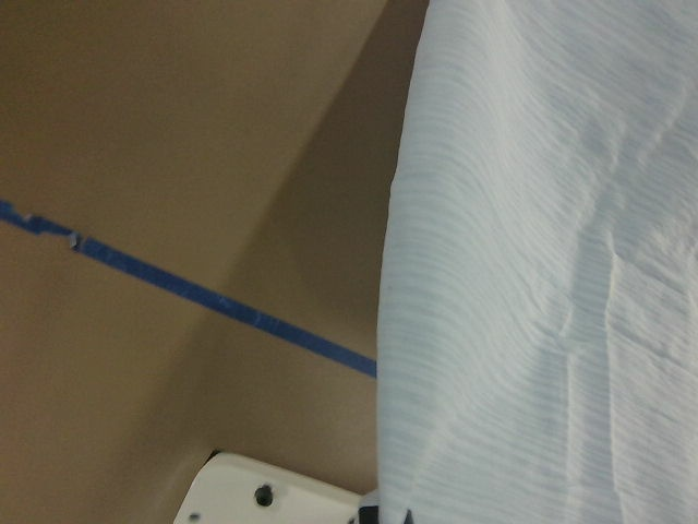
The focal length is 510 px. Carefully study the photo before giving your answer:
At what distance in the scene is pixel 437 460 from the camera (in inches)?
8.32

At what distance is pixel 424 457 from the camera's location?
0.643 feet

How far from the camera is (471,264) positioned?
0.221 metres

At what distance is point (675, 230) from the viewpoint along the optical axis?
0.281 metres

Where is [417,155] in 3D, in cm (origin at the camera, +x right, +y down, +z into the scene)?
(2.9, -4.6, 21.5)

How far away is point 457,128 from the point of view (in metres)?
0.231

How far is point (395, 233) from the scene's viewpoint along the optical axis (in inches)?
7.81

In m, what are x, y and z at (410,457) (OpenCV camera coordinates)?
(0.022, 0.068, 0.179)

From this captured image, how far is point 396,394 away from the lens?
176mm

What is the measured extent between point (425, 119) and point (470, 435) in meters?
0.145

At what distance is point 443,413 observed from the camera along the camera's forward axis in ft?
0.662

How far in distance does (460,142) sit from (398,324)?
0.095 meters

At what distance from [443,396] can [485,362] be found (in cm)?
4.7

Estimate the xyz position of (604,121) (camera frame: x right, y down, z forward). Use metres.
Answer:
(0.142, -0.080, 0.282)

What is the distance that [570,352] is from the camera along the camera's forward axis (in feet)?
0.920

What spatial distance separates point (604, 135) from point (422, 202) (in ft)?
0.493
